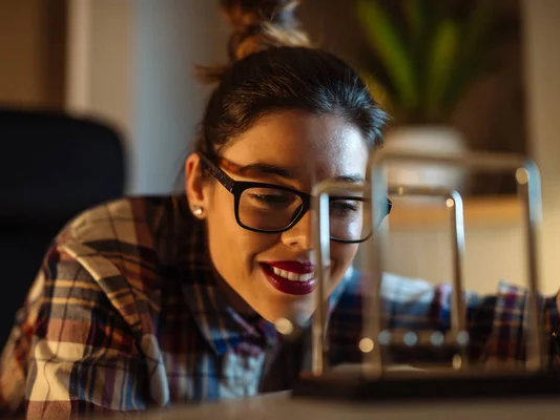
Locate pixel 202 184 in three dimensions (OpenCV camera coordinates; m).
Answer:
(-0.09, -0.03, 0.87)

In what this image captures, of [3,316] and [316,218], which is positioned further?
[3,316]

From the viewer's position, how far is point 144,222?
3.16 feet

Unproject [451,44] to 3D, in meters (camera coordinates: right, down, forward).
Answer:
(0.41, -0.39, 1.78)

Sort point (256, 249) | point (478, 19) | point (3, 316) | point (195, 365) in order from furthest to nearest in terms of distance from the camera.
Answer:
point (478, 19) → point (3, 316) → point (195, 365) → point (256, 249)

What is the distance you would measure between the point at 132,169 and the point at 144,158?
6 centimetres

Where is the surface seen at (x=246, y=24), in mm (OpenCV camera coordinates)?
(-45, -250, 1008)

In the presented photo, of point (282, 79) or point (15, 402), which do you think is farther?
point (15, 402)

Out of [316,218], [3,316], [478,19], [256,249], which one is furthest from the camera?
[478,19]

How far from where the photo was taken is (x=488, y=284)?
0.99 meters

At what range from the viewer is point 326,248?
537 millimetres

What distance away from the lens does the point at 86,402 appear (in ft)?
2.45

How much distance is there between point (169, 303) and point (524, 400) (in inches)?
21.8

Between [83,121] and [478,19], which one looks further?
[478,19]

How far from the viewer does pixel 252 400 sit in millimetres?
505

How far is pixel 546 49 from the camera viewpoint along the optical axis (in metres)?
1.44

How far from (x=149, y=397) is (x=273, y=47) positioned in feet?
1.41

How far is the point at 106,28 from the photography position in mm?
1839

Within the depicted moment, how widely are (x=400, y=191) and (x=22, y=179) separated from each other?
3.00 ft

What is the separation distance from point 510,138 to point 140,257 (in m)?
1.22

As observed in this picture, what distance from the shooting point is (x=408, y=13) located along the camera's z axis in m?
1.87

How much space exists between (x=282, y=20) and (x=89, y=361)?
51 centimetres

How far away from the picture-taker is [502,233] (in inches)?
56.5
